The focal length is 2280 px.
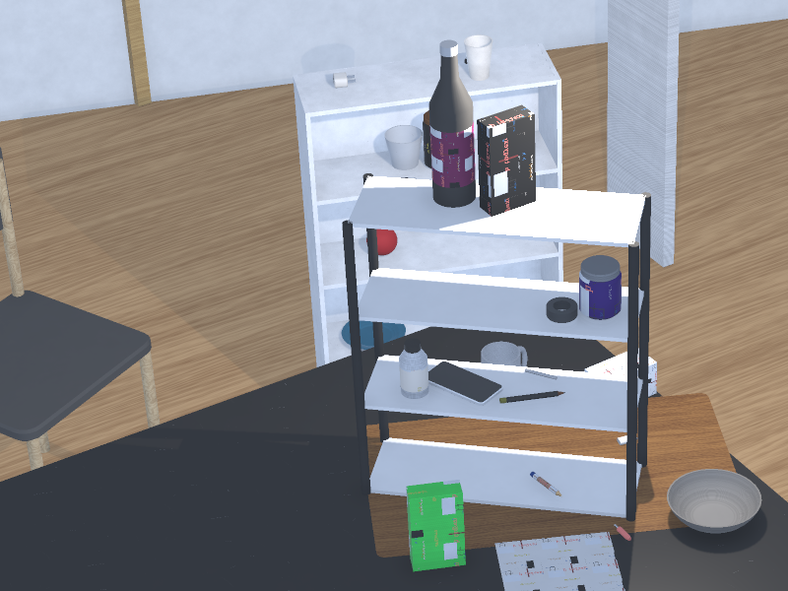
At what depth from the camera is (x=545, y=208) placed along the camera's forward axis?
398.7 cm

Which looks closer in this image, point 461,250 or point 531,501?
point 531,501

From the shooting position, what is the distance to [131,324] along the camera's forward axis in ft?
19.899

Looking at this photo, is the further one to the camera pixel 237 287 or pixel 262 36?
pixel 262 36

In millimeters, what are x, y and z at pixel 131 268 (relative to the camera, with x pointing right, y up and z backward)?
(-724, 75, -6298)

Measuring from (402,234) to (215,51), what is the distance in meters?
1.775

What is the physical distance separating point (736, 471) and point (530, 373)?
437 millimetres

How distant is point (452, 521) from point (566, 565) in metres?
0.227

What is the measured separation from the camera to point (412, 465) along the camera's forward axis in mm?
4355

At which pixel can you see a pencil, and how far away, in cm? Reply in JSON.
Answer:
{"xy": [530, 397], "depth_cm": 417.5}

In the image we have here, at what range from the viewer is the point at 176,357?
5.928 m

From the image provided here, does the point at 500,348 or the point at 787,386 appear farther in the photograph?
the point at 787,386

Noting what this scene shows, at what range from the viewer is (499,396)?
13.761 ft

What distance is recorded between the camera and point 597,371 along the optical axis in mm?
4464

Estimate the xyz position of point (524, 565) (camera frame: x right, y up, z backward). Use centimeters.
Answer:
(23.5, -48.6, -410.5)

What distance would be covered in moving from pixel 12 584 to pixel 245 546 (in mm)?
427

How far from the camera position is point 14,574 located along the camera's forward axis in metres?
4.154

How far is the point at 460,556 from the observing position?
410.2 cm
